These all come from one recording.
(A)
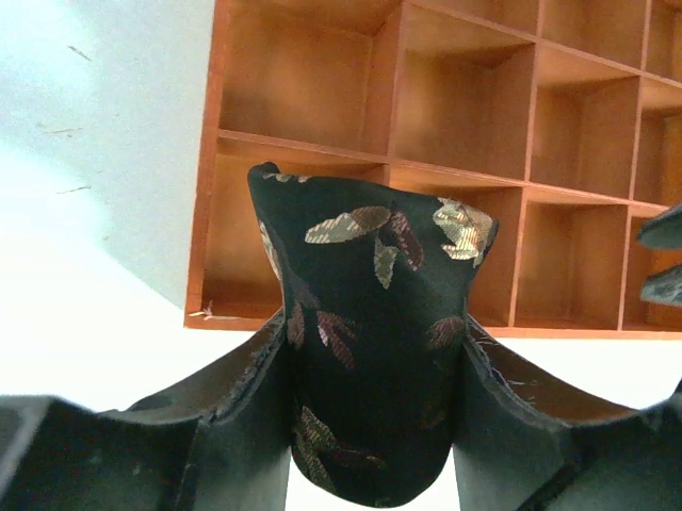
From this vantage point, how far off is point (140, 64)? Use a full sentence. Measured from the camera, point (140, 64) is 242mm away.
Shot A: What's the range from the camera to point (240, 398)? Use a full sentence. The camera sees point (240, 398) at a depth of 76mm.
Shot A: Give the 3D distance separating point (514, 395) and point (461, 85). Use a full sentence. The segment joining point (514, 395) and point (461, 85) has a length of 263mm.
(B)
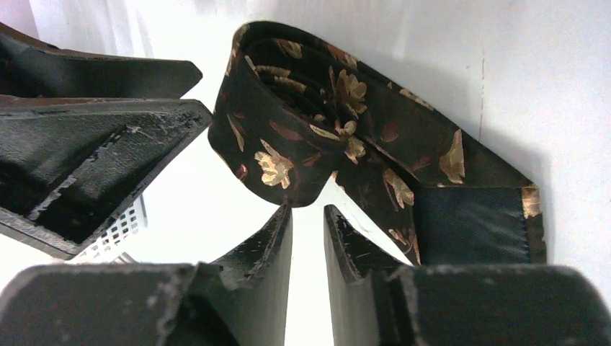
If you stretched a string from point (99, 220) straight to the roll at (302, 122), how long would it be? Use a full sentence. A string stretched from point (99, 220) to the roll at (302, 122) would measure 101mm.
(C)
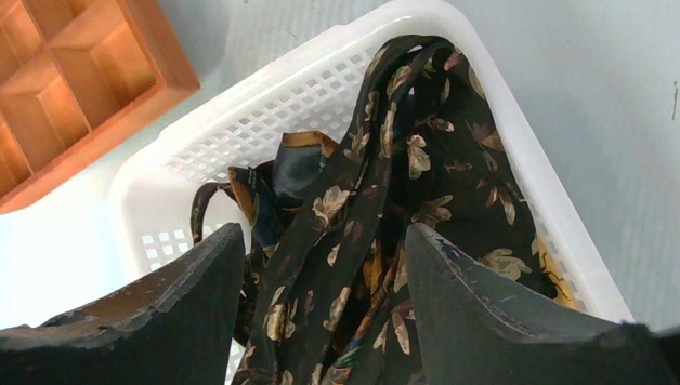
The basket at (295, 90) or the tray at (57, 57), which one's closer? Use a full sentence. Comparing how far the tray at (57, 57) and the basket at (295, 90) are from the camera, the nearer is the basket.
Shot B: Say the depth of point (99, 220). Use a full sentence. The distance between the lens and point (99, 220) is 136mm.
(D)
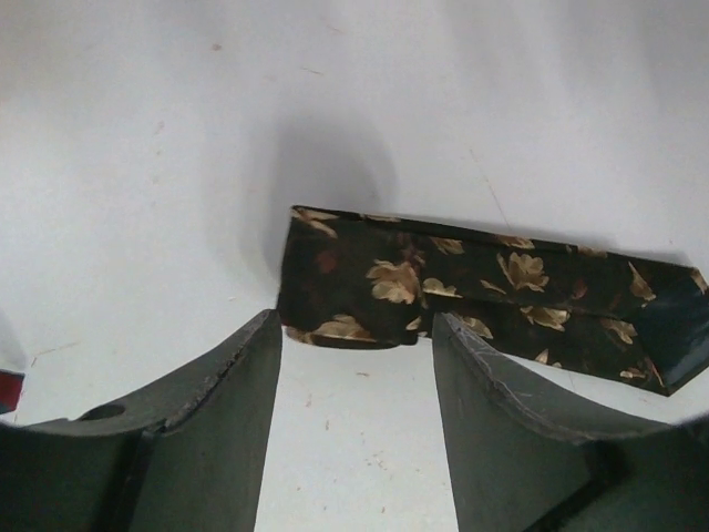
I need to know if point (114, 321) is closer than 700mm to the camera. yes
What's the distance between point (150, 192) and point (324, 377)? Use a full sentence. The actual distance between point (150, 192) and point (324, 377) is close to 150mm.
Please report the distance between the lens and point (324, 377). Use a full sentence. In camera coordinates, point (324, 377) has a depth of 286mm.
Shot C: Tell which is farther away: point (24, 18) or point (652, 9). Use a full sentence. Out of point (24, 18) and point (652, 9), the one further from the camera is point (24, 18).
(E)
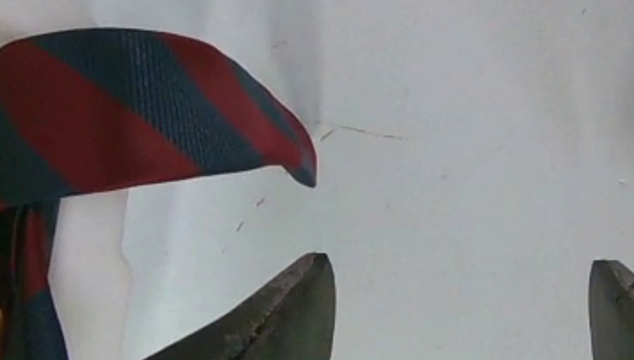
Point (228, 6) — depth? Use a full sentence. From the look of it, point (228, 6) is 294mm from the camera.
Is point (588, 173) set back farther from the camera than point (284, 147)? yes
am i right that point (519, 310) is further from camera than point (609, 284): yes
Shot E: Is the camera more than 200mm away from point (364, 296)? yes
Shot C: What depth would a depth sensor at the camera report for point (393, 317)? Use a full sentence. The distance from the camera to point (393, 317) is 236mm.
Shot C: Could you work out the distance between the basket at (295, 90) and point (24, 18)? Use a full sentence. The 3D distance between the basket at (295, 90) and point (24, 18) comes to 310mm.
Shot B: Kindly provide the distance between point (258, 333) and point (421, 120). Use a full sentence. The distance separating point (258, 333) and point (421, 120) is roughly 122mm.
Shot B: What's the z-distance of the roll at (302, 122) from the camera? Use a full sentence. The estimated depth of the roll at (302, 122) from the camera is 142mm.
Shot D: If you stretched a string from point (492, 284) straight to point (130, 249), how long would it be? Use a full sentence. The distance from point (492, 284) to point (130, 249) is 214mm.
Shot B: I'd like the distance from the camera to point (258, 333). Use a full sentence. The distance from the camera to point (258, 333) is 71mm.
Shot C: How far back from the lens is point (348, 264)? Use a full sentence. From the lens, point (348, 264) is about 272mm away.
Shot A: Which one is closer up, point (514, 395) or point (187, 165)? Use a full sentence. Checking point (514, 395) against point (187, 165), the one with less depth is point (514, 395).
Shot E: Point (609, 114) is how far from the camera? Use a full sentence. Point (609, 114) has a depth from the camera of 299mm.
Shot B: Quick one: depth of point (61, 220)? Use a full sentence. Seen from the camera, point (61, 220) lies at a depth of 129mm.
